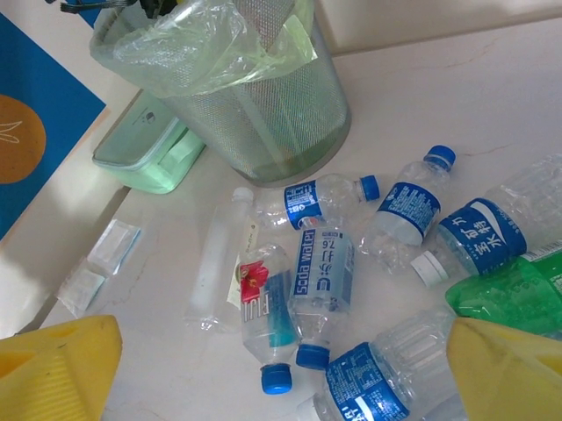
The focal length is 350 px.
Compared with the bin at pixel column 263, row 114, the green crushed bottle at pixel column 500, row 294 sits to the right in the photo.
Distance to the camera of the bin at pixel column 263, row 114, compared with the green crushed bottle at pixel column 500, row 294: farther.
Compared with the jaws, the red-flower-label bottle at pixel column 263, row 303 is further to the left in the image.
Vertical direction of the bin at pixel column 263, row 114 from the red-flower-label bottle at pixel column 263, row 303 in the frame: up
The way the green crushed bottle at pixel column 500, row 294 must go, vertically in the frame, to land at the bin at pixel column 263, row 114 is up.
